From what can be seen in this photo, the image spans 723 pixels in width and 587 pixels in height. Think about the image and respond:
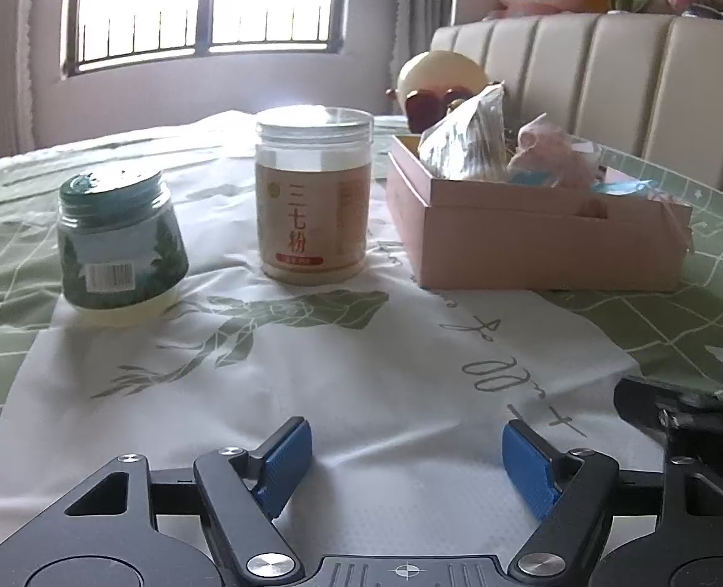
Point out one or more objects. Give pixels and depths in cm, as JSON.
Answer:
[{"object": "white printed cloth", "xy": [343, 395], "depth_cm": 18.0}, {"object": "beige label", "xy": [314, 194], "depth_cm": 25.7}, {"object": "pink cardboard box", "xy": [527, 247], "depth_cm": 26.2}, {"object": "crinkled plastic bag", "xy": [468, 139], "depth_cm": 27.8}, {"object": "green-lidded jar", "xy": [118, 241], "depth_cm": 21.8}, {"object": "round cream plush", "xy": [441, 78], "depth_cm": 95.3}]

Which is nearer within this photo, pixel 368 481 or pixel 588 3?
pixel 368 481

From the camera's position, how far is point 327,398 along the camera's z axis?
7.04 inches

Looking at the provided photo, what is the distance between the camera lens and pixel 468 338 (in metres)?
0.214

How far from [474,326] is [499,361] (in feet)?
0.102

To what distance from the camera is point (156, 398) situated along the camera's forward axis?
0.172 metres

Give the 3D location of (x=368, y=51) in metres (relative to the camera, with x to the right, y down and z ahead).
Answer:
(0.013, -1.214, 2.078)

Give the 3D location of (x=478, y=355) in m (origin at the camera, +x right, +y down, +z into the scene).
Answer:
(0.052, 0.028, 0.200)

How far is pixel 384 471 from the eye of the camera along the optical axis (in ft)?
0.475

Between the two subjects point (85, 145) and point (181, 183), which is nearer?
point (181, 183)

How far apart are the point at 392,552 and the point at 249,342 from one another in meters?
0.126

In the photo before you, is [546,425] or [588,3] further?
[588,3]

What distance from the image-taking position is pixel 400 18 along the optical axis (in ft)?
6.386

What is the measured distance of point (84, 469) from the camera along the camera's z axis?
13.3 centimetres

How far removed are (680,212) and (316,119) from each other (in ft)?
0.816

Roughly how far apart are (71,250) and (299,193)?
0.438ft

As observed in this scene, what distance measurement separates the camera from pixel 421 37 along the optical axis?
6.446 feet

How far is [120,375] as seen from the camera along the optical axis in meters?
0.184
